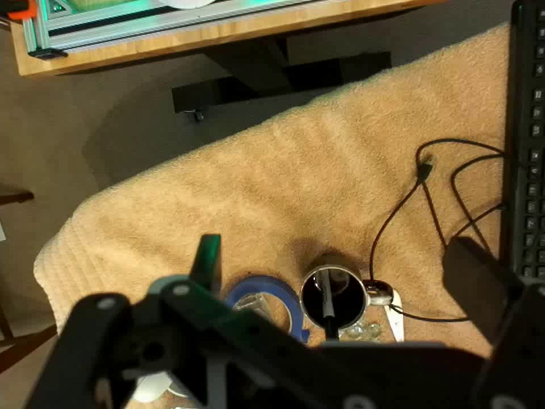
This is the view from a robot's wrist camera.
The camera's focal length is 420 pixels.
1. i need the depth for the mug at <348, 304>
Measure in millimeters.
498
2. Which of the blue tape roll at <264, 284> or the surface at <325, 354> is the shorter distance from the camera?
surface at <325, 354>
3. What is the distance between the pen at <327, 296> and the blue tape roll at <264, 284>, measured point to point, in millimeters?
87
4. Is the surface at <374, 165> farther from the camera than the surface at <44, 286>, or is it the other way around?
surface at <44, 286>
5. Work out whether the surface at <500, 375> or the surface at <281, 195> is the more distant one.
surface at <281, 195>
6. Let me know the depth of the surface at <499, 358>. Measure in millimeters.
84
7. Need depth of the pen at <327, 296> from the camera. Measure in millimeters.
482
